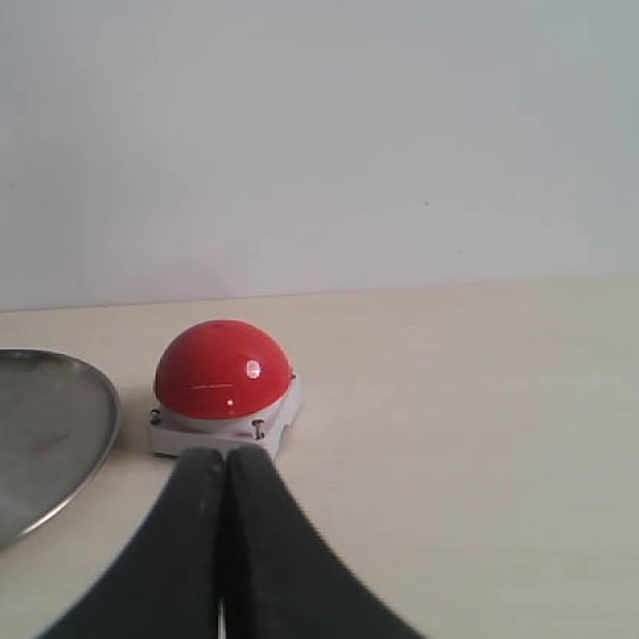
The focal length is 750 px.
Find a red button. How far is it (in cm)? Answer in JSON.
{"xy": [220, 369], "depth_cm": 46.5}
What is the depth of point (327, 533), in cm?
41.1
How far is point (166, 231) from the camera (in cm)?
69.1
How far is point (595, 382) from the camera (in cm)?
52.3
